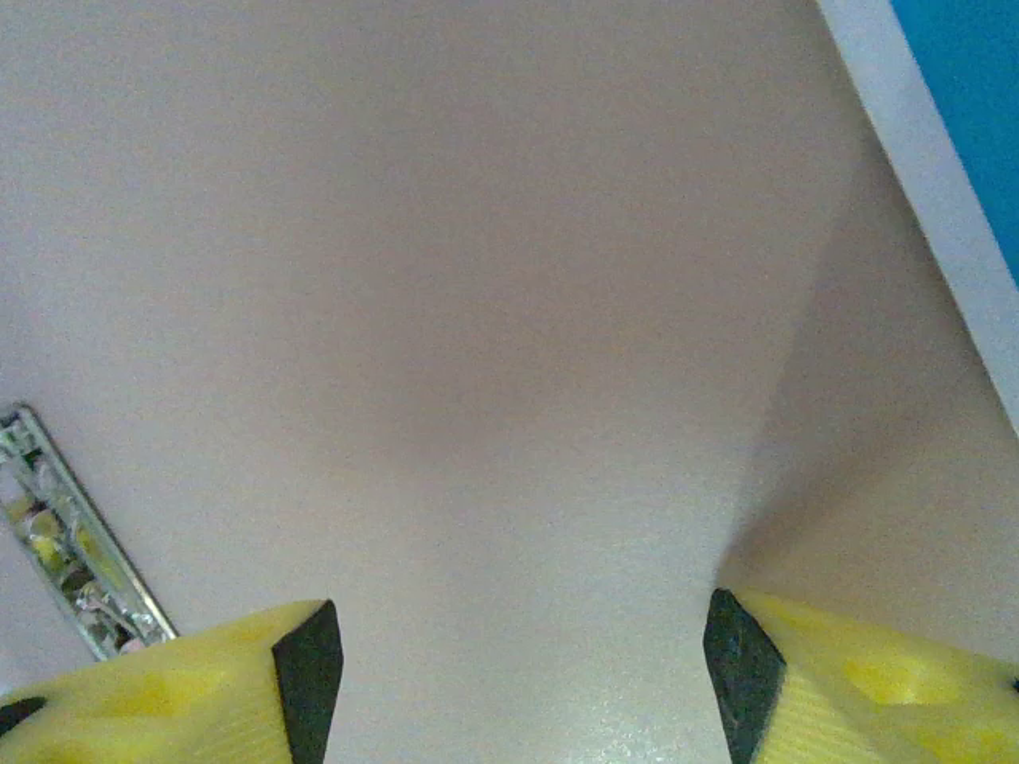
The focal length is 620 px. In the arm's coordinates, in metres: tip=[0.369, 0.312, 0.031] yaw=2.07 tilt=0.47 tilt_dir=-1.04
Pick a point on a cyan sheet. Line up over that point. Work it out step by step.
Cyan sheet: at (972, 97)
Spot straight below the gripper: (565, 561)
Error right in the image: about 0.041 m
Error up in the image: about 0.070 m
Image right, in the arm's axes = (cos(yaw), sin(yaw)) = (cos(2.07), sin(2.07)) = (-0.479, 0.878)
Image up, in the arm's axes = (-sin(yaw), cos(yaw)) = (-0.878, -0.479)
Move = error right * image right + error up * image up = 0.041 * (-0.479, 0.878) + 0.070 * (-0.878, -0.479) = (-0.081, 0.002) m
Target = tip + move = (0.369, 0.312) + (-0.081, 0.002) = (0.288, 0.314) m
Length of the move = sqrt((-0.081)^2 + 0.002^2) = 0.081 m
Lined up before the move (within 0.02 m)? 0.081 >= 0.02, so no
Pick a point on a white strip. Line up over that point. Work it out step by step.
White strip: at (924, 177)
Spot straight below the gripper: (565, 561)
Error right in the image: about 0.038 m
Error up in the image: about 0.064 m
Image right, in the arm's axes = (cos(yaw), sin(yaw)) = (cos(2.07), sin(2.07)) = (-0.479, 0.878)
Image up, in the arm's axes = (-sin(yaw), cos(yaw)) = (-0.878, -0.479)
Move = error right * image right + error up * image up = 0.038 * (-0.479, 0.878) + 0.064 * (-0.878, -0.479) = (-0.074, 0.003) m
Target = tip + move = (0.369, 0.312) + (-0.074, 0.003) = (0.295, 0.315) m
Length of the move = sqrt((-0.074)^2 + 0.003^2) = 0.074 m
Lined up before the move (within 0.02 m)? 0.074 >= 0.02, so no
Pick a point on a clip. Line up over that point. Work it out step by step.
Clip: at (72, 541)
Spot straight below the gripper: (565, 561)
Error right in the image: about -0.155 m
Error up in the image: about -0.044 m, after correcting for the viewing angle (in raw pixels, the point is above the landing spot)
Image right, in the arm's axes = (cos(yaw), sin(yaw)) = (cos(2.07), sin(2.07)) = (-0.479, 0.878)
Image up, in the arm's axes = (-sin(yaw), cos(yaw)) = (-0.878, -0.479)
Move = error right * image right + error up * image up = -0.155 * (-0.479, 0.878) + (-0.044) * (-0.878, -0.479) = (0.113, -0.115) m
Target = tip + move = (0.369, 0.312) + (0.113, -0.115) = (0.482, 0.197) m
Length of the move = sqrt(0.113^2 + (-0.115)^2) = 0.161 m
Lined up before the move (within 0.02 m)? 0.161 >= 0.02, so no
